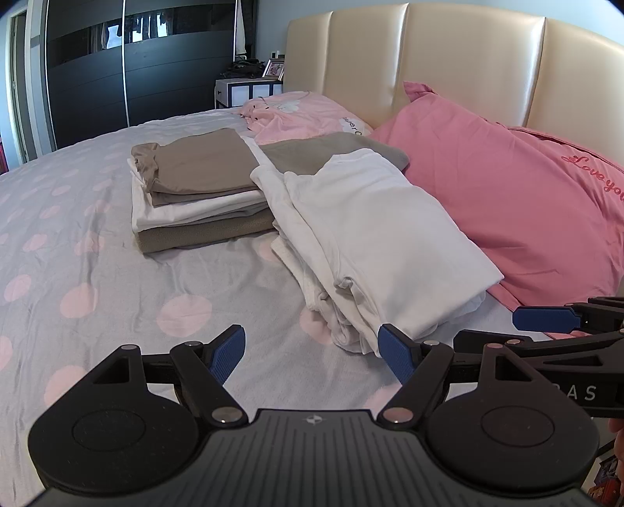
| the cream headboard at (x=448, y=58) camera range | 56.9 centimeters |
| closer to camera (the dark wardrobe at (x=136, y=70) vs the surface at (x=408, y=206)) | the surface at (x=408, y=206) |
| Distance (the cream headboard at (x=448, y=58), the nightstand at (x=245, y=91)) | 126.5 centimeters |
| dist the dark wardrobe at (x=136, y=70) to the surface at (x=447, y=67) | 219.2 centimeters |
